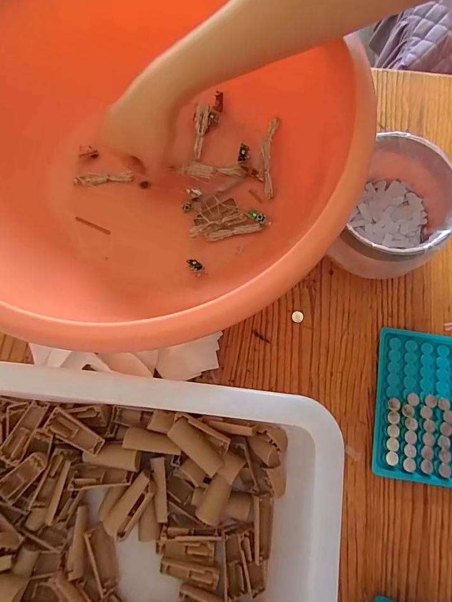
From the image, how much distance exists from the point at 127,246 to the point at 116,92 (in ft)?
0.553

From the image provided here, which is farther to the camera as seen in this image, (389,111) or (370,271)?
(389,111)

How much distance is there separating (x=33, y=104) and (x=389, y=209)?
366mm

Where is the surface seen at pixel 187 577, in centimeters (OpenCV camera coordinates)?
(-2.7, 22.3, 32.6)

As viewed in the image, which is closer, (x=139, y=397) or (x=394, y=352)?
(x=139, y=397)

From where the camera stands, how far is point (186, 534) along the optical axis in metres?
0.323

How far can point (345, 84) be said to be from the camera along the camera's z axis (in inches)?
12.01

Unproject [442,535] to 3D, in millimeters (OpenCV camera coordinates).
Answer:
(194, 203, 324)

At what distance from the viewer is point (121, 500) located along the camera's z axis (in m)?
0.329

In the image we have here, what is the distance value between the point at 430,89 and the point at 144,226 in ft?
1.232

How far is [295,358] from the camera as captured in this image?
14.19 inches

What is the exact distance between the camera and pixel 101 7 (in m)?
0.326

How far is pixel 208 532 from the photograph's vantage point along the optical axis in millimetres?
324

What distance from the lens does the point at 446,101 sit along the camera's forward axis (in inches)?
15.32

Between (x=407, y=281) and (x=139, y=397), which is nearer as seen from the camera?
(x=139, y=397)

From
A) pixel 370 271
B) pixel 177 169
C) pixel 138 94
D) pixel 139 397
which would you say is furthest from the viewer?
pixel 177 169

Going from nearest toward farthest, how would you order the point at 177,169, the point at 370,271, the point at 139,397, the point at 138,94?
the point at 139,397
the point at 138,94
the point at 370,271
the point at 177,169

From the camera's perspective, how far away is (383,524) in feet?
1.084

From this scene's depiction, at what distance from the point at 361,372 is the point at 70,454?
27.2 cm

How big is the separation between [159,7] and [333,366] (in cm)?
38.6

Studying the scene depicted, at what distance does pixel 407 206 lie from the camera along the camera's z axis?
348 mm

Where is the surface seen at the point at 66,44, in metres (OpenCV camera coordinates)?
(-0.149, -0.249, 0.340)

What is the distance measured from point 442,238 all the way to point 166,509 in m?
0.322
